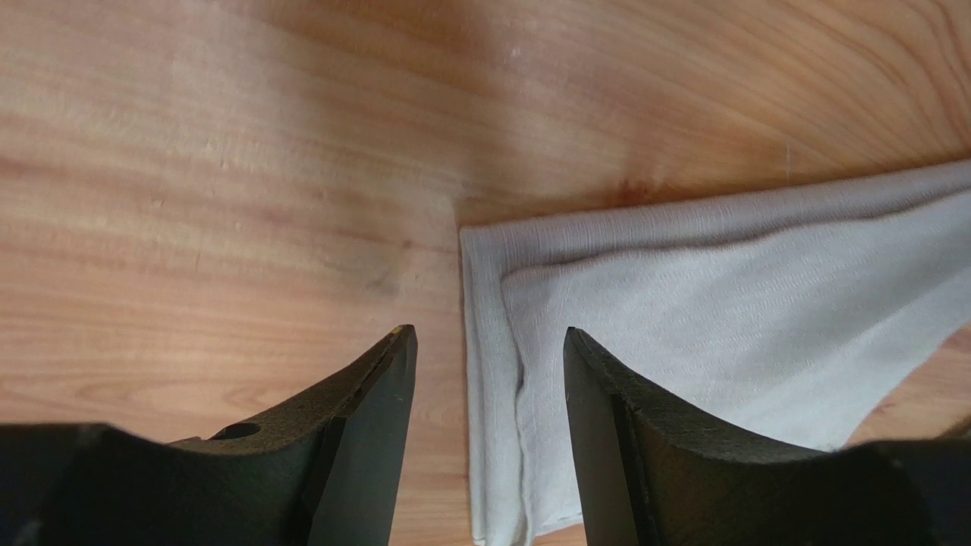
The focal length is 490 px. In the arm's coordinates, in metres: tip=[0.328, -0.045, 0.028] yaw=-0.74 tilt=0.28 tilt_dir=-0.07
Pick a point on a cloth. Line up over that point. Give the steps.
Cloth: at (733, 230)
Where the gripper would land: (476, 294)
Error right in the picture ≈ 0.091 m
Error up in the picture ≈ 0.014 m
Picture right, in the arm's axes = (cos(yaw), sin(yaw)) = (cos(-0.74), sin(-0.74)) = (0.738, -0.674)
Picture up, in the arm's axes = (-sin(yaw), cos(yaw)) = (0.674, 0.738)
Move = error right × picture right + error up × picture up = 0.091 × (0.738, -0.674) + 0.014 × (0.674, 0.738) = (0.077, -0.051) m
Target = tip + move = (0.328, -0.045) + (0.077, -0.051) = (0.405, -0.096) m
Length of the move = √(0.077² + (-0.051)²) = 0.092 m
Already lined up (within 0.02 m)? 0.092 ≥ 0.02, so no
